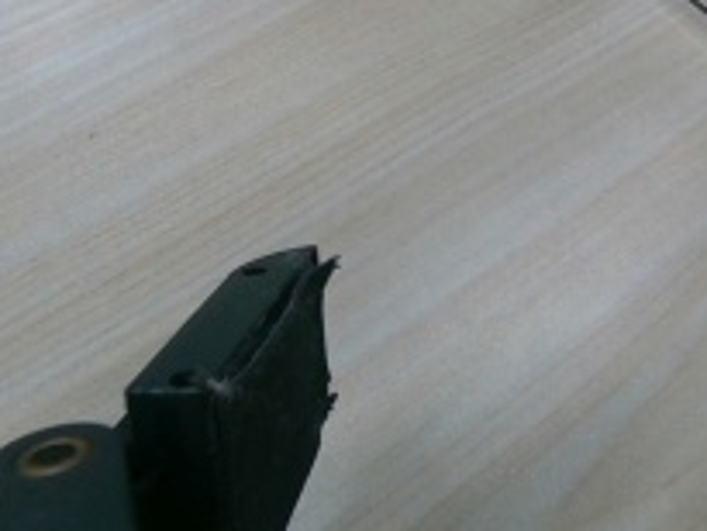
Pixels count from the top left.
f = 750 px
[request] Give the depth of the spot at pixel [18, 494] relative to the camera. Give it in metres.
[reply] approx. 0.067 metres
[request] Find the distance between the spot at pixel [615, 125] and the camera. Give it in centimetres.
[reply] approx. 15.3 centimetres
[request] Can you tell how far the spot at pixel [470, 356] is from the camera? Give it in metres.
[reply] approx. 0.133 metres
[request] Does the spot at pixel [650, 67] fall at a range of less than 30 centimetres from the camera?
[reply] yes
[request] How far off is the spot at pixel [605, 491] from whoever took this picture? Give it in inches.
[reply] approx. 4.7 inches
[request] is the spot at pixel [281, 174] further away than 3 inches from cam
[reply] yes
